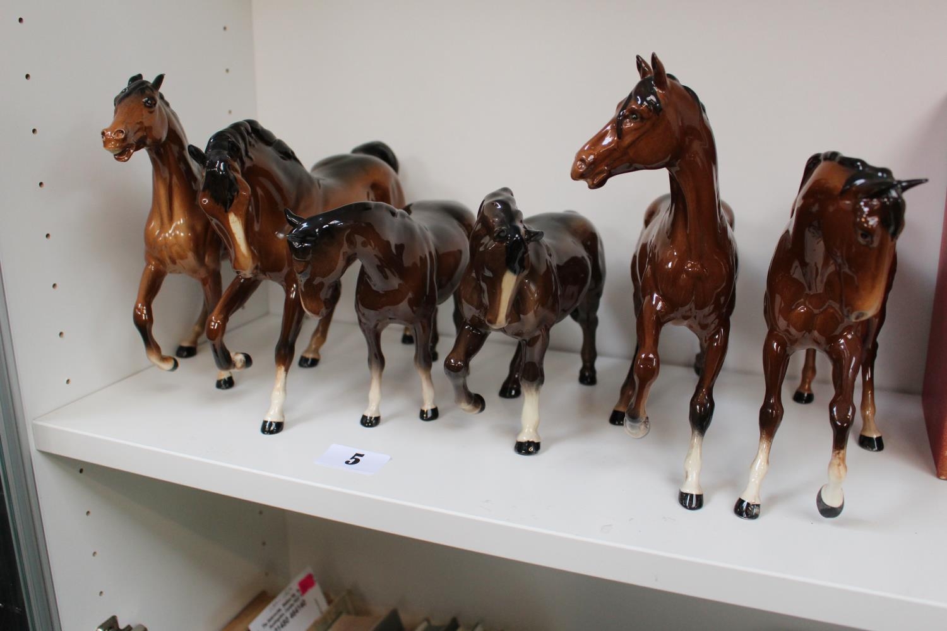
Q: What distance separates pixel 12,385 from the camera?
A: about 74 cm
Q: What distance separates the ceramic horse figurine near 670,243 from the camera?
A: about 66 cm
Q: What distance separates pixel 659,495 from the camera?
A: about 67 cm
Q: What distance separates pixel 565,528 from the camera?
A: about 63 cm
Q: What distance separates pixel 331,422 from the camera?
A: about 77 cm
